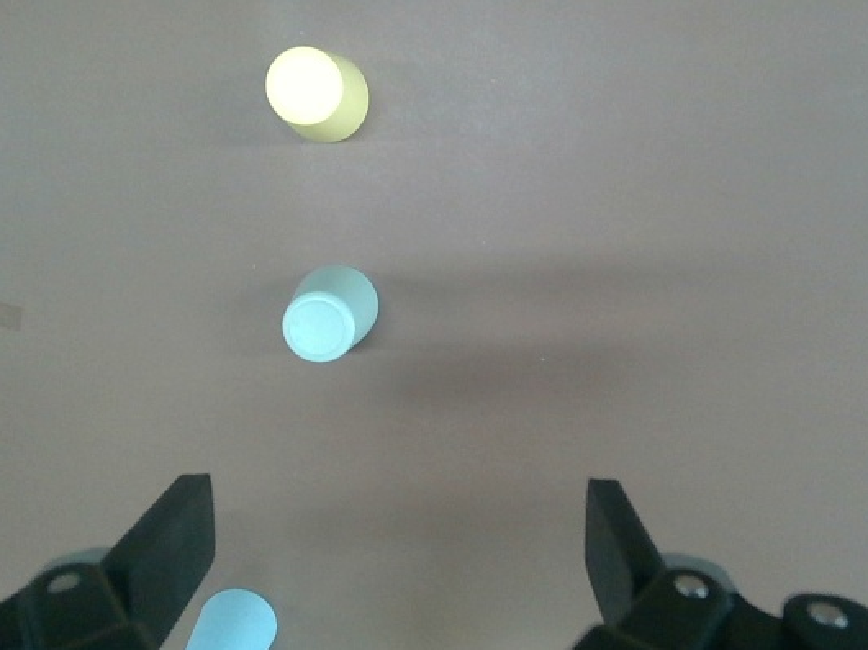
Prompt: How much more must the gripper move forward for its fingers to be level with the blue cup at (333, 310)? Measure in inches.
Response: Depth-wise, along the approach, the blue cup at (333, 310) lies in front of the fingers by 12.8 in.

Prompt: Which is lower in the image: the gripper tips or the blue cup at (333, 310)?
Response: In the image, the gripper tips appear lower than the blue cup at (333, 310).

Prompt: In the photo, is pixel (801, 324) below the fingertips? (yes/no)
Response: No.

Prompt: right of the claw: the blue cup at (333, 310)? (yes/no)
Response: no

